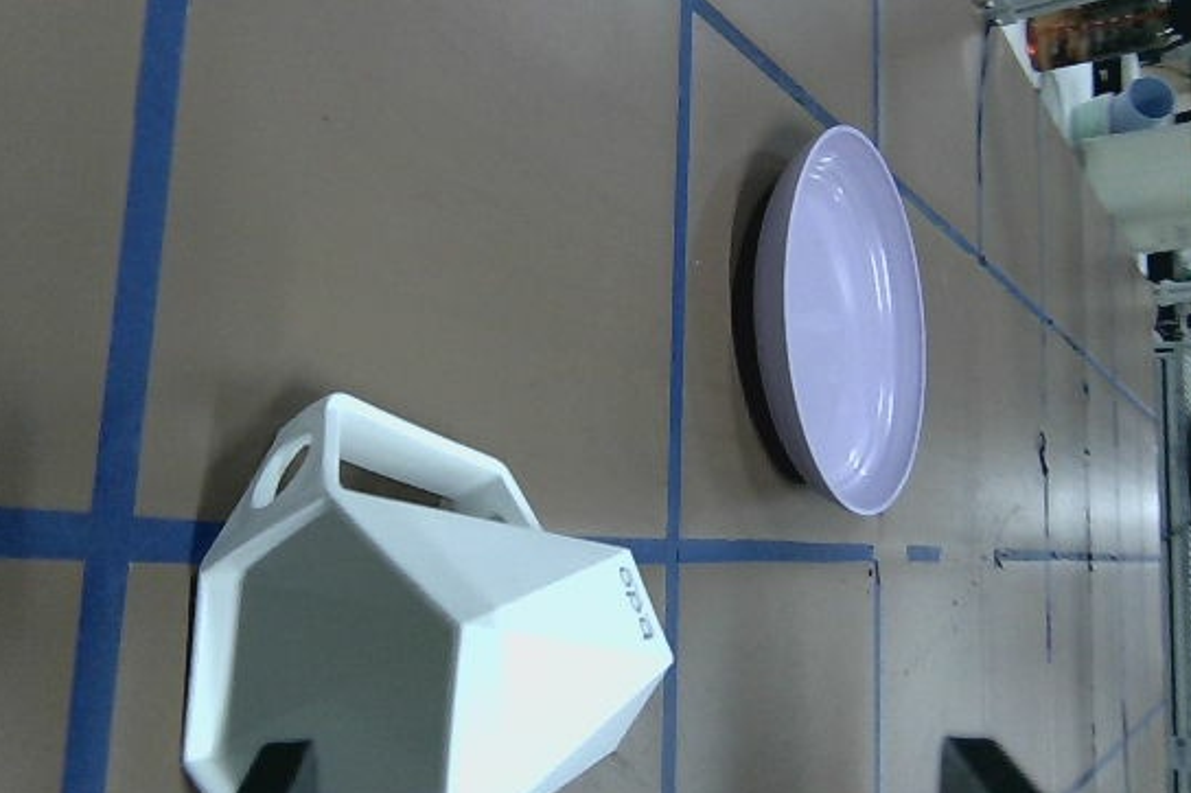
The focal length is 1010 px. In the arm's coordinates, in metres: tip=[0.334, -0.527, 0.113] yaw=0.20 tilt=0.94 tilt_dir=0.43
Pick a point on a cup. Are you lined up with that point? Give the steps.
Cup: pixel (428, 715)
Going straight down, the gripper lands at: (384, 702)
Offset right in the picture ~ 0.003 m
Offset up in the picture ~ -0.002 m
Picture right, in the arm's axes = (cos(yaw), sin(yaw)) = (cos(0.20), sin(0.20)) = (0.980, 0.199)
Picture up, in the arm's axes = (-sin(yaw), cos(yaw)) = (-0.199, 0.980)
Move = offset right * picture right + offset up * picture up = 0.003 * (0.980, 0.199) + (-0.002) * (-0.199, 0.980) = (0.003, -0.001) m
New position = tip + move = (0.334, -0.527) + (0.003, -0.001) = (0.337, -0.528) m
Length of the move = sqrt(0.003**2 + (-0.001)**2) = 0.003 m
Lined up (within 0.02 m)? 0.003 < 0.02, so yes
